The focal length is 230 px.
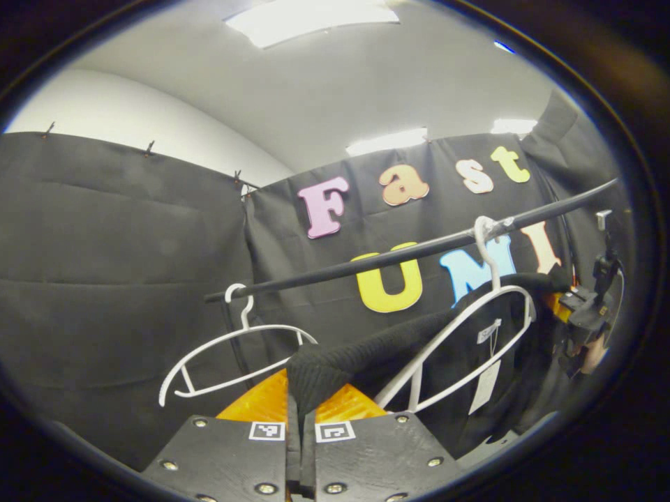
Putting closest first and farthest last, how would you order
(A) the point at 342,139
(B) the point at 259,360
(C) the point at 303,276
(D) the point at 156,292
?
(C) the point at 303,276
(D) the point at 156,292
(B) the point at 259,360
(A) the point at 342,139

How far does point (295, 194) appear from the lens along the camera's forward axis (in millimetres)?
1261

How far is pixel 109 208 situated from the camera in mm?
532

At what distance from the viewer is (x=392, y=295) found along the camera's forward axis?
94.6cm

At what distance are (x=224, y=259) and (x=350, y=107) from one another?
2.27 meters

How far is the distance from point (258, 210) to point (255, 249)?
11.15 inches

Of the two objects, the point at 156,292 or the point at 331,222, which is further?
the point at 331,222

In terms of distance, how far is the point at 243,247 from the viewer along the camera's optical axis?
3.940ft

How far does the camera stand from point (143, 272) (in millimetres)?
620

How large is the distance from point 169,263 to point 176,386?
1.955ft

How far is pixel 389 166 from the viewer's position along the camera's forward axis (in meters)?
1.10

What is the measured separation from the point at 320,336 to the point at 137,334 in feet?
2.63

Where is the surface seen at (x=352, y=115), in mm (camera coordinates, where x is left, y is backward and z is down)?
(-283, -2159, -1788)

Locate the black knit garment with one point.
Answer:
(382, 348)

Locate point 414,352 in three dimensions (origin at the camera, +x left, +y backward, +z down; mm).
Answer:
(-65, -150, 88)

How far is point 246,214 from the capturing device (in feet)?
4.37

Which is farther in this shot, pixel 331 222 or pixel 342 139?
pixel 342 139

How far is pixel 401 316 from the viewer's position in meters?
0.92

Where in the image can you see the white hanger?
(466, 335)
